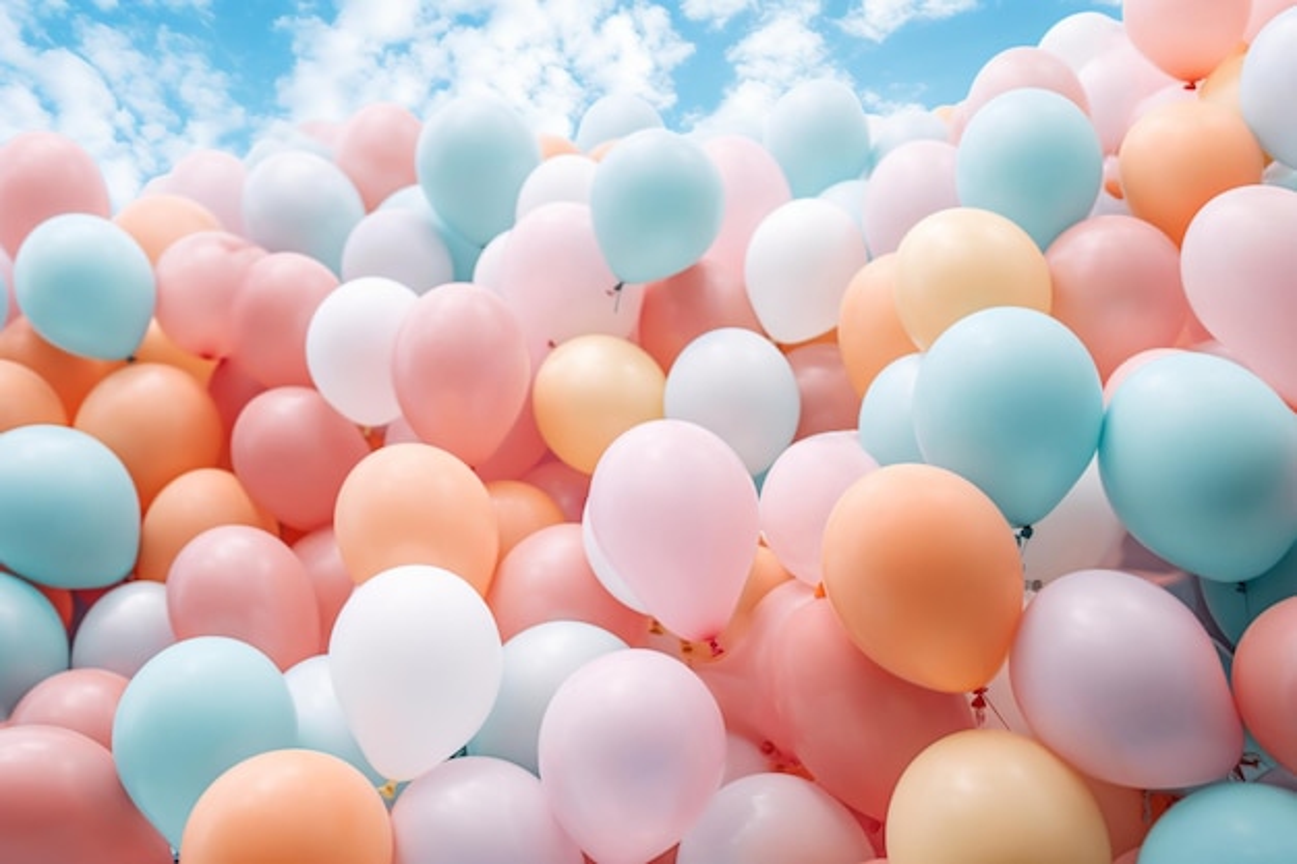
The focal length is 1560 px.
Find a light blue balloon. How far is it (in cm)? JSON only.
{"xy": [1010, 409], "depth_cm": 210.8}
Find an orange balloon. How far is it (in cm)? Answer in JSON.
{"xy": [925, 574], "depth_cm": 201.5}
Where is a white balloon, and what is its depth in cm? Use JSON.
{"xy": [415, 668], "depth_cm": 219.1}
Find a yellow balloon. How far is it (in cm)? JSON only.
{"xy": [966, 270], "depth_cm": 237.9}
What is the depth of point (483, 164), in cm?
332.7
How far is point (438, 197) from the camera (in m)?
3.36
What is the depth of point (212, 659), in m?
2.22
